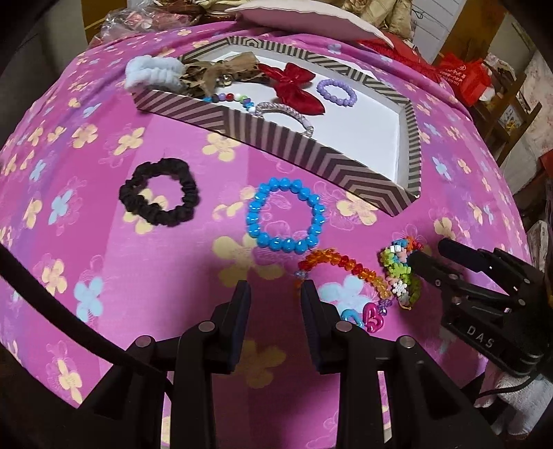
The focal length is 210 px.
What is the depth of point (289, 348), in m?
0.127
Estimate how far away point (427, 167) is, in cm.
23.1
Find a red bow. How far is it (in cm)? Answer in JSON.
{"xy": [289, 80], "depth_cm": 21.7}
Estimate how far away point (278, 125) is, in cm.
15.2
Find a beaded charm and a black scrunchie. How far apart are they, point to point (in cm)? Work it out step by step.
Beaded charm: at (275, 244), depth ≈ 14.8 cm
Black scrunchie: at (135, 203), depth ≈ 13.8 cm
Difference in the image plane ≈ 11.3 cm
Depth difference = 14.8 − 13.8 = 1.0 cm
Total distance = √(difference in the image plane² + depth difference²) = √(11.3² + 1.0²) = 11.3 cm
